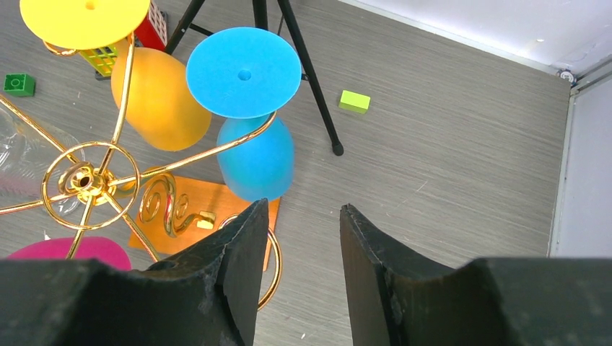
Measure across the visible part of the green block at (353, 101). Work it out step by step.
True size ~ 5.1 cm
Edges: (340, 98), (368, 105)
Size in the image = sqrt((368 - 340)**2 + (105 - 98)**2) = 29 px
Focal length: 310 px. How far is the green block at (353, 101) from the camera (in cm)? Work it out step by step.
Distance = focal length * true size / size in the image = 310 * 5.1 / 29 = 54.5 cm
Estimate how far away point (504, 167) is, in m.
0.563
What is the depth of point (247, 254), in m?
0.101
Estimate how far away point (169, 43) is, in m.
0.464
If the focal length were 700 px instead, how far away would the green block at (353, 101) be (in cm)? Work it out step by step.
Distance = focal length * true size / size in the image = 700 * 5.1 / 29 = 123.1 cm
